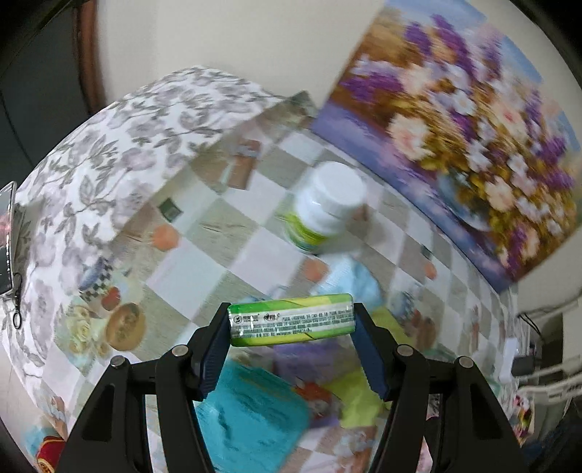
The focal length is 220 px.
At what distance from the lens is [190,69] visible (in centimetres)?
38.0

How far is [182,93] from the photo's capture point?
332 mm

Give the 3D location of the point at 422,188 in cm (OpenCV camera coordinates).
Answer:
(24.1, -11.2, 34.3)

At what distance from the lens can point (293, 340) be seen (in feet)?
0.336

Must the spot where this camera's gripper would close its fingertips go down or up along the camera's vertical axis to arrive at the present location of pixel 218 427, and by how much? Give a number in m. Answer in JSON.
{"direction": "down", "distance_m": 0.073}

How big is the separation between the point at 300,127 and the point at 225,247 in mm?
269

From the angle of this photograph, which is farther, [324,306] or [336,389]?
[336,389]

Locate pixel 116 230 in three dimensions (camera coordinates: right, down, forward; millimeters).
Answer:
(-209, -24, 209)

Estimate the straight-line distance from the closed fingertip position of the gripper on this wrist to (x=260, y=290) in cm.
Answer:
10.9

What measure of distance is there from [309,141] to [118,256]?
33.7cm

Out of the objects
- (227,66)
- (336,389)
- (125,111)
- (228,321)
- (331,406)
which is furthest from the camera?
(227,66)

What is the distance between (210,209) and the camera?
0.249m

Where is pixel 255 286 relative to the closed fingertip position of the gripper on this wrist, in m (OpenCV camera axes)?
(-0.036, 0.004, 0.104)

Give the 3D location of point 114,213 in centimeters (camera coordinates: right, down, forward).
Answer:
(-22.1, -4.6, 21.5)

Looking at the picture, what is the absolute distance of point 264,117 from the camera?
314mm

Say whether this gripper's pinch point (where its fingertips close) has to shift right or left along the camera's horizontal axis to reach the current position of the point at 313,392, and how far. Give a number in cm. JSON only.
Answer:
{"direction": "right", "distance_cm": 2.3}

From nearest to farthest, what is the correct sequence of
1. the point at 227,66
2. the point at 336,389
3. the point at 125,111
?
the point at 336,389, the point at 125,111, the point at 227,66

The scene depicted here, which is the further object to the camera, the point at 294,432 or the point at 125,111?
the point at 125,111

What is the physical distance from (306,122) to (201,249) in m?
0.311

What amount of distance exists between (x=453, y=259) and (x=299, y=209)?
1.117 ft

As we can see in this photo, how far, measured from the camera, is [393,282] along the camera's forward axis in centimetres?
28.8

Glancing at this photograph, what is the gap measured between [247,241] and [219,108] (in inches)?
10.79

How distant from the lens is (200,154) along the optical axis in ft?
0.809

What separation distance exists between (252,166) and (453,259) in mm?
396

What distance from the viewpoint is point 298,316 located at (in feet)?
0.345

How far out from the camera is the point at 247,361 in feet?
0.662

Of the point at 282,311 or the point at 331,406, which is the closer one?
the point at 282,311
